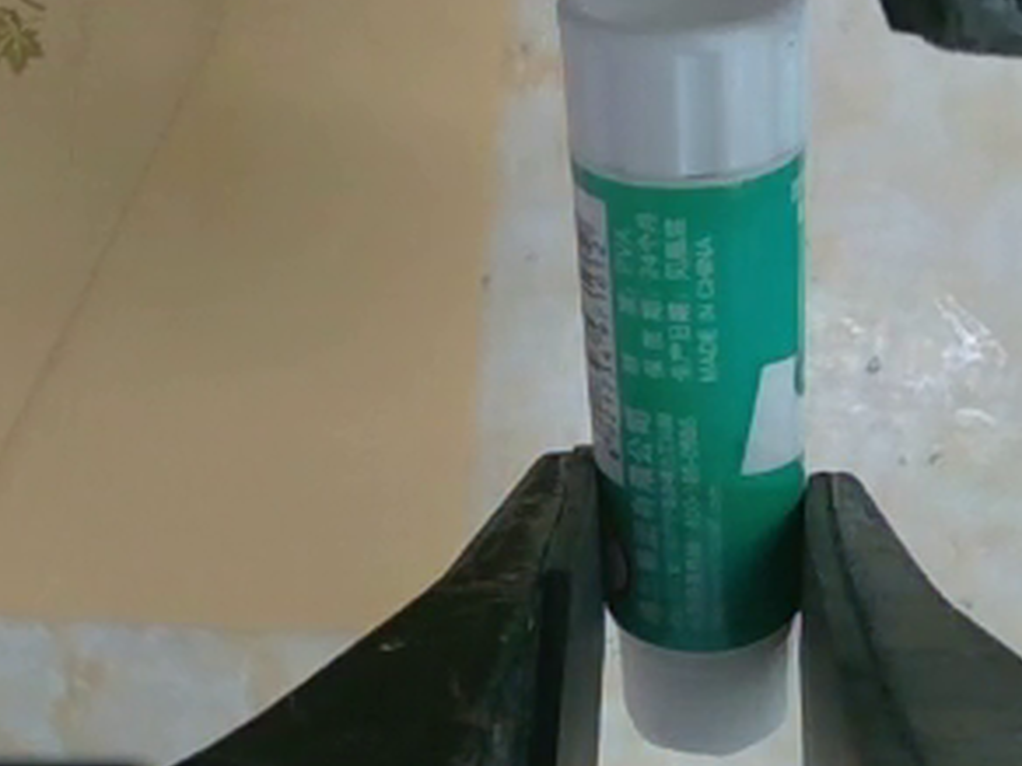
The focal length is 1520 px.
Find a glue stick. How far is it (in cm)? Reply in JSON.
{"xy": [677, 26], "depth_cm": 11.3}
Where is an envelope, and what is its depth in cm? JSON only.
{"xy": [183, 89], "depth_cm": 26.9}
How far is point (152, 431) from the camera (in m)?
0.273
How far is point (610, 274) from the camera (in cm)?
12.3
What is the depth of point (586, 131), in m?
0.119
